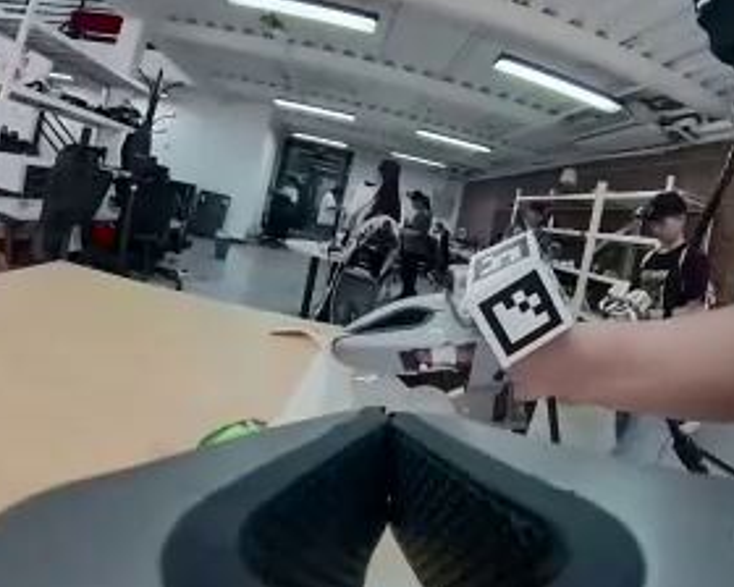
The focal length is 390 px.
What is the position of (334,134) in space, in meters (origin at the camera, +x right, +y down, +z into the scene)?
(-0.455, -2.122, 5.009)

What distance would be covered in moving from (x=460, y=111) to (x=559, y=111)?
4.120 ft

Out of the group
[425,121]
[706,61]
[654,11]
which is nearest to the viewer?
[654,11]

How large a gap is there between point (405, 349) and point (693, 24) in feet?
10.308

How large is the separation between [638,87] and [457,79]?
6.460 ft

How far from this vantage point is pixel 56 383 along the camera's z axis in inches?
23.18

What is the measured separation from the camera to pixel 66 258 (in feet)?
6.937

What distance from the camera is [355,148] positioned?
16.666 ft

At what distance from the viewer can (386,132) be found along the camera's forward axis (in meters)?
4.937

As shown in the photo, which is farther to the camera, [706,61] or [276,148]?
[276,148]

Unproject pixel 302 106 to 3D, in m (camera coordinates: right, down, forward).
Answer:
(-0.869, -2.445, 4.779)

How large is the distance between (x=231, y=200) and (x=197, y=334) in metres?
4.711

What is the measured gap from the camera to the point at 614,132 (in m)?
3.546

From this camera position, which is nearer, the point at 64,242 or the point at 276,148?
the point at 64,242

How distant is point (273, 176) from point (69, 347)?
4832 mm

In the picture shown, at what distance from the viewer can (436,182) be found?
527.5 centimetres

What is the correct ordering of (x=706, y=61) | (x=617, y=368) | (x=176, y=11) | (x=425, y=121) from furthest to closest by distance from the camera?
(x=425, y=121) > (x=176, y=11) > (x=706, y=61) > (x=617, y=368)

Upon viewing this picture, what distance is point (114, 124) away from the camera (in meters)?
2.911

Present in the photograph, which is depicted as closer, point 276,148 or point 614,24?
point 614,24

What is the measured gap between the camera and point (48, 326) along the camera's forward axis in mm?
758

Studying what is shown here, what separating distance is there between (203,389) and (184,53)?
5367 millimetres

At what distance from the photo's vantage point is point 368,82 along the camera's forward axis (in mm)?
4456

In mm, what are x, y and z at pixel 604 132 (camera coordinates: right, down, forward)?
(2590, -1679, 3634)
